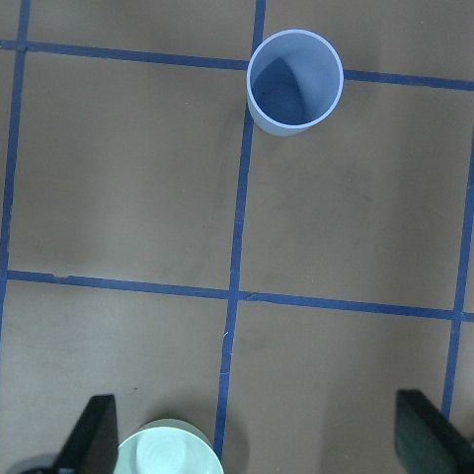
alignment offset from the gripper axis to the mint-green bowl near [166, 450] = 7.0 cm left; 19.9 cm down
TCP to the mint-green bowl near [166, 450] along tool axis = 31.0 cm
